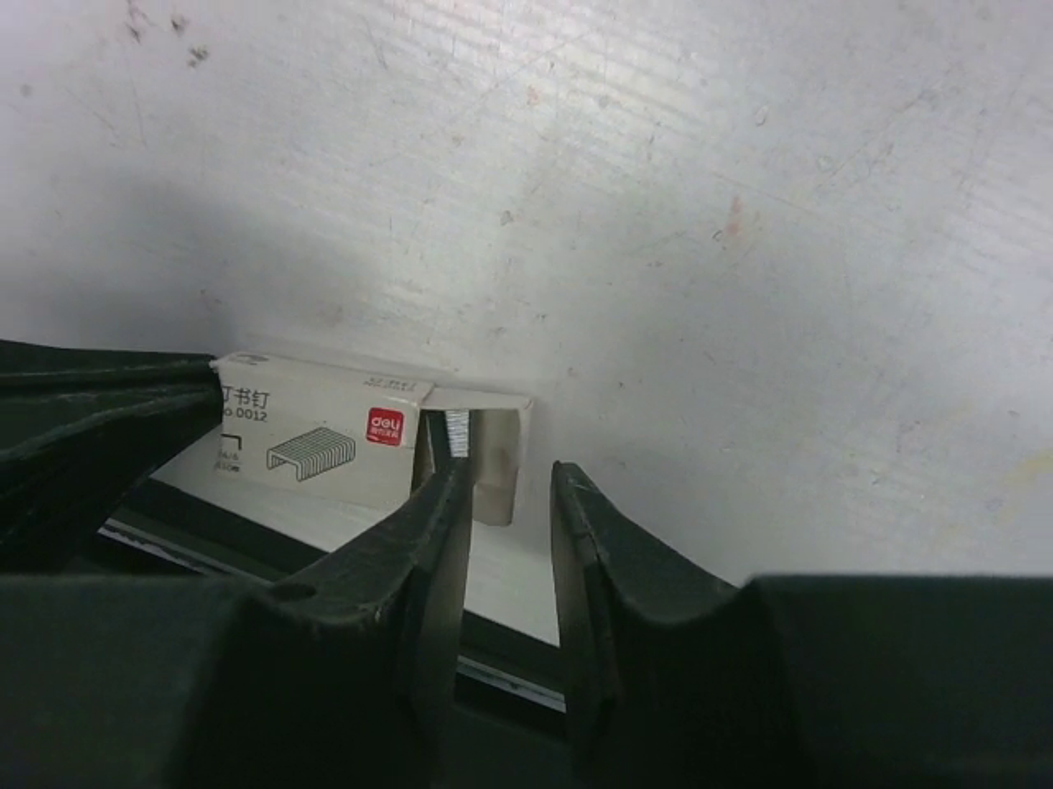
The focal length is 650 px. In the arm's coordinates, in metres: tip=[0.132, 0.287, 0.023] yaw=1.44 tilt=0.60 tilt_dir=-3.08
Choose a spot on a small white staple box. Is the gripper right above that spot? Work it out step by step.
Small white staple box: at (313, 428)
Spot straight below the gripper: (519, 449)
Error right in the image ≈ -0.048 m
Error up in the image ≈ 0.008 m
Image right, in the arm's axes = (cos(yaw), sin(yaw)) = (cos(1.44), sin(1.44)) = (0.130, 0.991)
Image up, in the arm's axes = (-sin(yaw), cos(yaw)) = (-0.991, 0.130)
Move = error right × image right + error up × image up = -0.048 × (0.130, 0.991) + 0.008 × (-0.991, 0.130) = (-0.014, -0.047) m
Target = tip + move = (0.132, 0.287) + (-0.014, -0.047) = (0.118, 0.240) m
Distance to move = √((-0.014)² + (-0.047)²) = 0.049 m
Lined up (within 0.02 m)? 0.049 ≥ 0.02, so no
